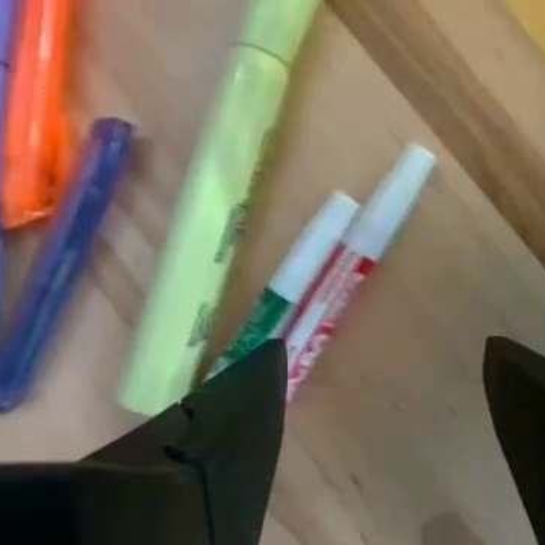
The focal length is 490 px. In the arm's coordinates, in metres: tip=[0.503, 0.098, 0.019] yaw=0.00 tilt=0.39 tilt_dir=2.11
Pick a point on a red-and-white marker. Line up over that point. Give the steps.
Red-and-white marker: pixel (355, 276)
Going straight down, the gripper lands at: (393, 344)
Gap right in the picture ≈ -0.010 m
Gap up in the picture ≈ 0.018 m
Picture right, in the arm's axes = (cos(yaw), sin(yaw)) = (cos(0.00), sin(0.00)) = (1.000, 0.000)
Picture up, in the arm's axes = (-sin(yaw), cos(yaw)) = (0.000, 1.000)
Move = gap right × picture right + gap up × picture up = -0.010 × (1.000, 0.000) + 0.018 × (0.000, 1.000) = (-0.010, 0.018) m
Goal = tip + move = (0.503, 0.098) + (-0.010, 0.018) = (0.493, 0.116) m
Distance to move = √((-0.010)² + 0.018²) = 0.021 m
Lined up before the move (within 0.02 m)? 0.021 ≥ 0.02, so no
